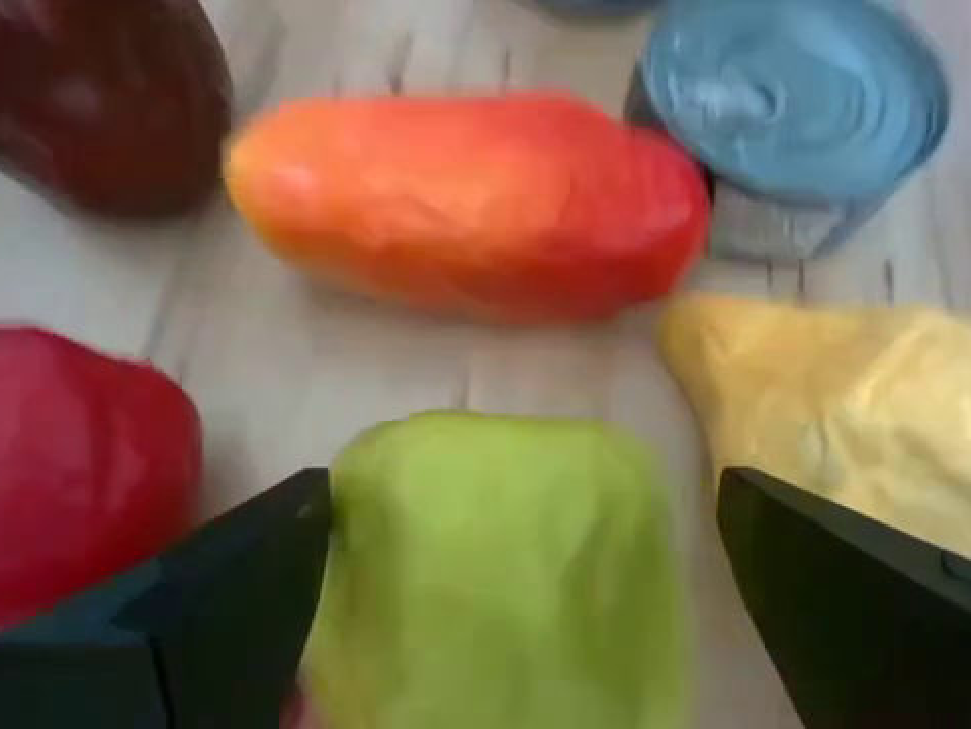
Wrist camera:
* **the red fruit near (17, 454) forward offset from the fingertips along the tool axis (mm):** 6
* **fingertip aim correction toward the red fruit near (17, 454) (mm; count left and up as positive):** 92, 2
